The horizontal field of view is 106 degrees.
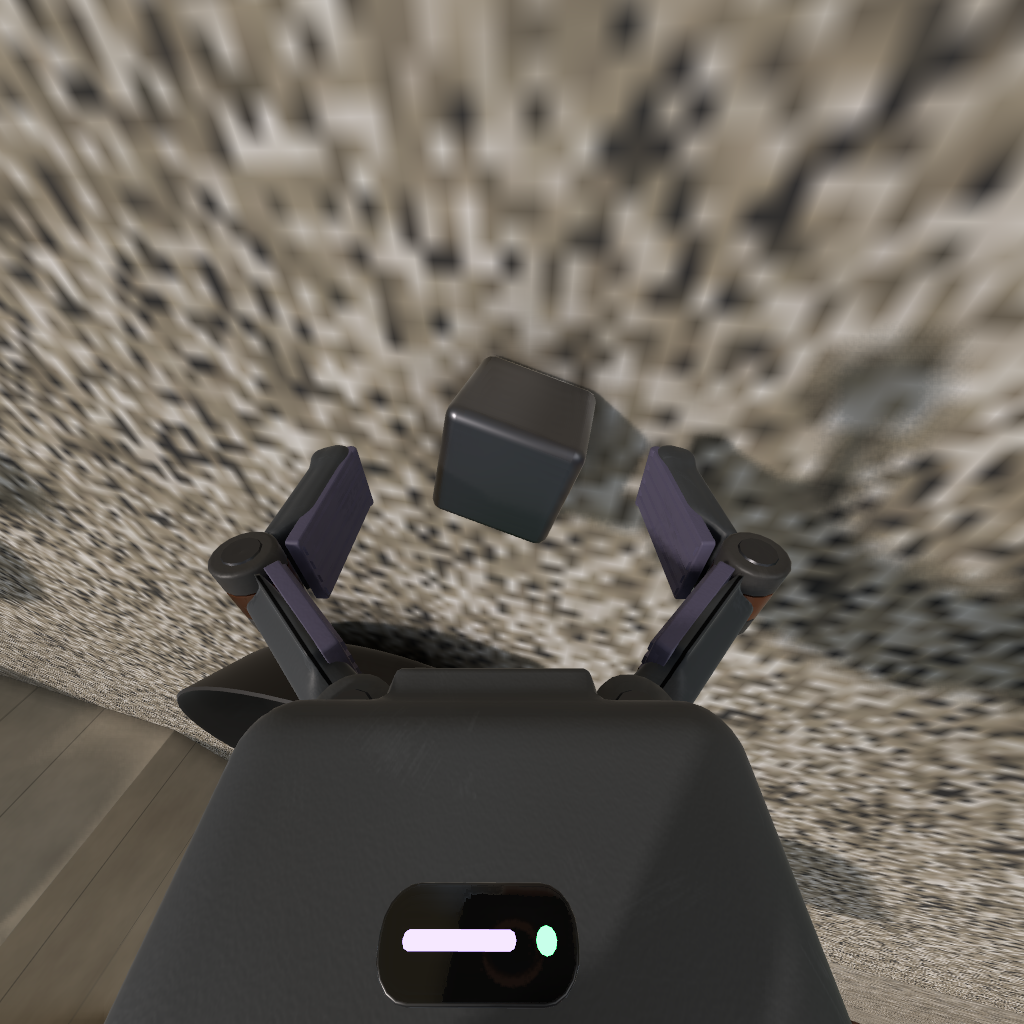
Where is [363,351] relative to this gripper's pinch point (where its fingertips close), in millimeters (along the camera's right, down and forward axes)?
(-64, -59, 38)

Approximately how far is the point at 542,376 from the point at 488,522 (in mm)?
62

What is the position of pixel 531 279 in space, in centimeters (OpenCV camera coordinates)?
(0.7, -8.3, 13.8)

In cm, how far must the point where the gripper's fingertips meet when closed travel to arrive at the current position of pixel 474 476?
1.2

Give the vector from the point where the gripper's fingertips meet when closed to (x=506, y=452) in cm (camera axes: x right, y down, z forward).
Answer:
(0.1, -0.7, -0.6)

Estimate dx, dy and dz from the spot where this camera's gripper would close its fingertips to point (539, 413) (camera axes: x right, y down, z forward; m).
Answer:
(0.012, -0.021, -0.001)

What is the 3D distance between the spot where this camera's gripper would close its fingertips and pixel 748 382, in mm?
98

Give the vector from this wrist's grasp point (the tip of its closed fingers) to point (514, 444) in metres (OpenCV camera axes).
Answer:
(0.004, -0.009, -0.009)

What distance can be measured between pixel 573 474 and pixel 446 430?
4.5 centimetres

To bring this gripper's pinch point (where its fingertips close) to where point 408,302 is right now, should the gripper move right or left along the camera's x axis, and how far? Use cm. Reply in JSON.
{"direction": "left", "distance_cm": 3.8}

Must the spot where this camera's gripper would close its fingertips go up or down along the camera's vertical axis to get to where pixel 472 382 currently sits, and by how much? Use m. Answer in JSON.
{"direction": "up", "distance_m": 0.033}

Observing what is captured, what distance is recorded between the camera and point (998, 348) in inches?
4.73

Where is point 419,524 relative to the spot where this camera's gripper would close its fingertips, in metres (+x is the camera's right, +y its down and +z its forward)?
(-0.056, 0.021, 0.109)

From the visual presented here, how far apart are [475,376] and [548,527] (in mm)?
63

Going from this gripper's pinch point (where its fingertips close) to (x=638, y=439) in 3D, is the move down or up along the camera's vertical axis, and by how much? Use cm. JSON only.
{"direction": "up", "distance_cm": 1.8}

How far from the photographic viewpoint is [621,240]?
0.409 ft

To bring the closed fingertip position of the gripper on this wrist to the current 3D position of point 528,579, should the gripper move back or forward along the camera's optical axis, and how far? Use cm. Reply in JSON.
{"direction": "forward", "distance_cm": 12.0}

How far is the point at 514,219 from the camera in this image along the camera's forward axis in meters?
0.128

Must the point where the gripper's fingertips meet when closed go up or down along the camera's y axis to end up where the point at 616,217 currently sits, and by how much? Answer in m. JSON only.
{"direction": "up", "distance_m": 0.079}

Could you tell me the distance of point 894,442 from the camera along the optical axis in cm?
14.6
